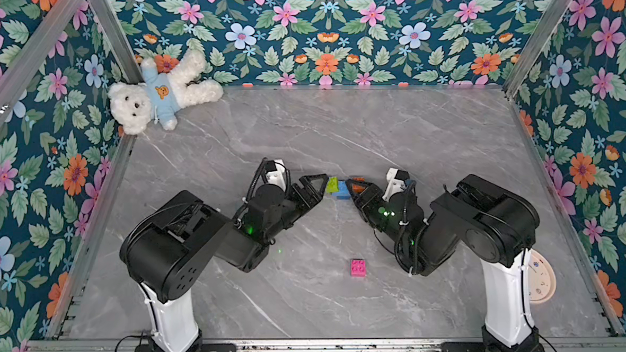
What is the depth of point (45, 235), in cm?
84.1
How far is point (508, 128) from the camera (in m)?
1.13
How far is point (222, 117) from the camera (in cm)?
115.6
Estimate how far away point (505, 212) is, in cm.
55.8
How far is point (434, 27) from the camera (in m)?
1.10
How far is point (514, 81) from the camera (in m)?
1.22
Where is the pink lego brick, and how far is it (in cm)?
(359, 267), 85.7 cm
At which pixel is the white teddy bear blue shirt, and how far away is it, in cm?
(157, 97), 109.9 cm
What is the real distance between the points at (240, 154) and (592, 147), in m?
0.88
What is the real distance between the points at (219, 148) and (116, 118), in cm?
29.8
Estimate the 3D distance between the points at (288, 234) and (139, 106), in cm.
53.3
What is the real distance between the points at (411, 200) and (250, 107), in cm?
58.5
